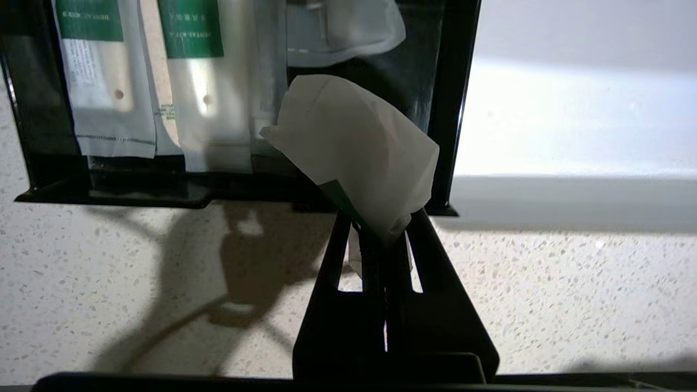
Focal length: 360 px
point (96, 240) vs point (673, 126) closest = Point (96, 240).
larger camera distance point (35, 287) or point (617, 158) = Point (617, 158).
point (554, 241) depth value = 25.1 centimeters.
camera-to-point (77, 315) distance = 24.5 centimeters.
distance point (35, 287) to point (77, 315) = 3.2 centimeters.
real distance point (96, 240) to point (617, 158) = 47.5 centimeters.
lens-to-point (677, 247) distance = 26.0 centimeters.
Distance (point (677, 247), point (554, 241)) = 9.9 centimeters.
